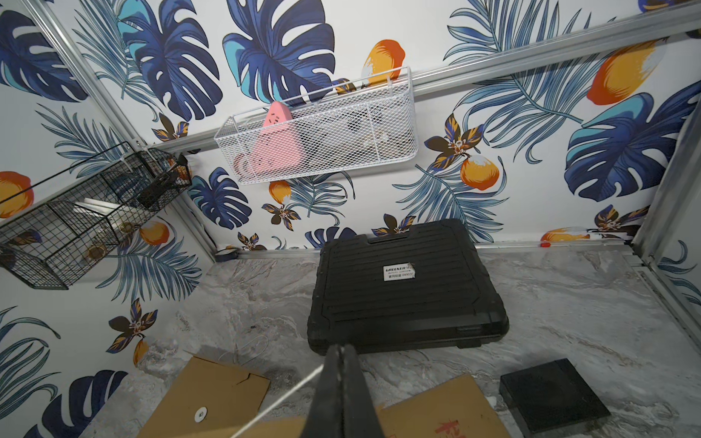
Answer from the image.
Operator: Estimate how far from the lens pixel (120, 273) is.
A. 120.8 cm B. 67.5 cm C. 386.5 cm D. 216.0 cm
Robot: B
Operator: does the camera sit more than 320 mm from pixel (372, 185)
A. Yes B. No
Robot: A
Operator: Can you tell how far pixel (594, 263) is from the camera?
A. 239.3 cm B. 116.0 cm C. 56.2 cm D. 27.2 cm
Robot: C
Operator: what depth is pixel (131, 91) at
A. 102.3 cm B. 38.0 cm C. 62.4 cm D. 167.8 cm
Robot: C
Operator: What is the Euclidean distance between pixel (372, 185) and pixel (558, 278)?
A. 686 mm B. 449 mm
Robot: B
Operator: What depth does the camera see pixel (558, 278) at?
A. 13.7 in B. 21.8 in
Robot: B
